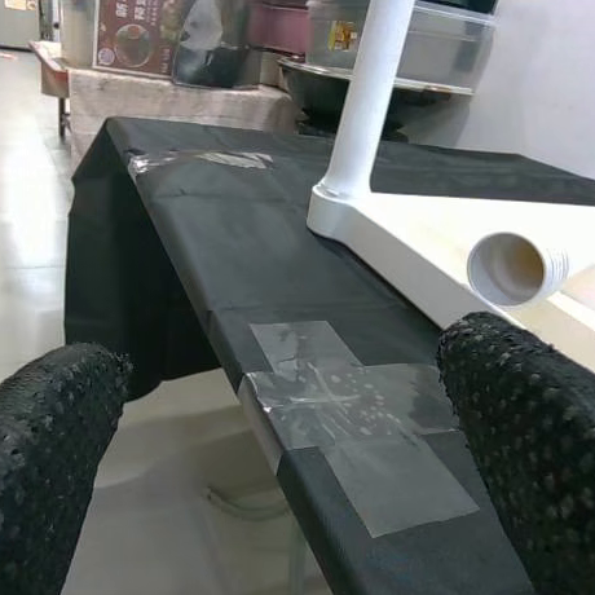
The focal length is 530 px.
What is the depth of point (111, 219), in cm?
79.4
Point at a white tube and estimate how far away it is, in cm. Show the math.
Pixel: (347, 177)
Endpoints: (349, 91), (388, 102)
Apparent size = √((388 − 349)² + (102 − 91)²) = 41 px
Physical size ≈ 3.4 cm
Distance from the camera = focal length × physical size / apparent size = 530 × 3.4 / 41 = 44.0 cm
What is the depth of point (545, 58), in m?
1.00
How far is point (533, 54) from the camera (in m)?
1.02
